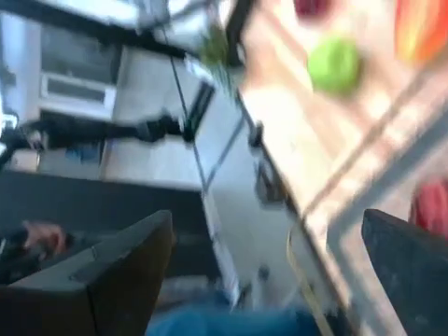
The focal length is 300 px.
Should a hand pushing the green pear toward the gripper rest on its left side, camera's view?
no
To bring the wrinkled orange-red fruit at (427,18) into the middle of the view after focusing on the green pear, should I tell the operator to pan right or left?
right
